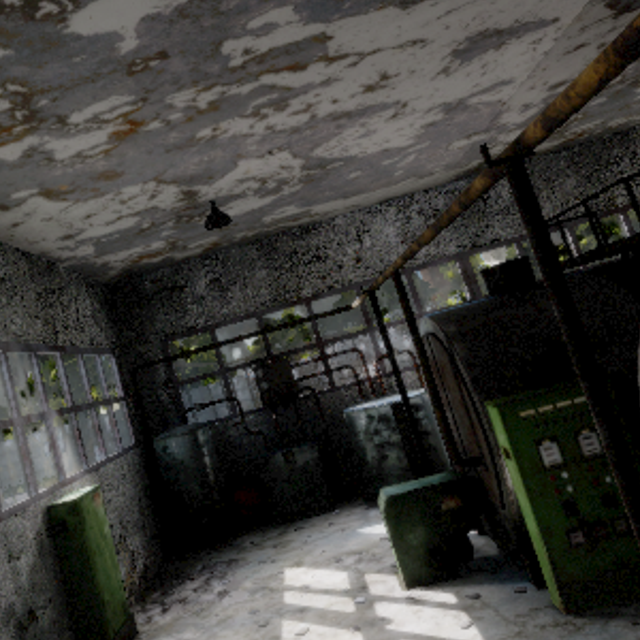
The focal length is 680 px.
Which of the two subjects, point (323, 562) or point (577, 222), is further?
point (577, 222)

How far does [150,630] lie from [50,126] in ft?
27.3

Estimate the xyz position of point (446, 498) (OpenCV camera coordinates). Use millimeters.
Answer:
(1732, 2571, 10685)

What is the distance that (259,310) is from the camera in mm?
17810

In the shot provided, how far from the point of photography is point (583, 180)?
18.3m

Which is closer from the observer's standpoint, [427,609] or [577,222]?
[427,609]

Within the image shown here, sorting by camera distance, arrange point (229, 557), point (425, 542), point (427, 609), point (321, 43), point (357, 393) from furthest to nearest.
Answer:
point (357, 393)
point (229, 557)
point (425, 542)
point (427, 609)
point (321, 43)

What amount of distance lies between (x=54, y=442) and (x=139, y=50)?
728 cm

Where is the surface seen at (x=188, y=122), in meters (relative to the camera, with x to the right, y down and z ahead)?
(-1.73, -2.57, 8.55)

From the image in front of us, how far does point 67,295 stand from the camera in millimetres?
13819

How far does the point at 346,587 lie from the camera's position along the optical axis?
11.2m

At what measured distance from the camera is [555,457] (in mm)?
8757

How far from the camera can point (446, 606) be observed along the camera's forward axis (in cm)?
964

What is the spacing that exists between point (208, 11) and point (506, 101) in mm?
7608

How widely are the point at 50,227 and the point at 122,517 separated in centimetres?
622

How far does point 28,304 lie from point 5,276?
0.89 meters

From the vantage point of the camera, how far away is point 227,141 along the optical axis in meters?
9.75

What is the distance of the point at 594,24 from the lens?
10.0m

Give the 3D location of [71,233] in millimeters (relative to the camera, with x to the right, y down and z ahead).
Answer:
(-4565, -1586, 11795)

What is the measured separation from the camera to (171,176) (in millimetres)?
10444

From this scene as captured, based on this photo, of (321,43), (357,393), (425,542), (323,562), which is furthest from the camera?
(357,393)

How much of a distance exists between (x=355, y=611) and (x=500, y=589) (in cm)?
197

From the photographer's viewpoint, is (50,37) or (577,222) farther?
(577,222)
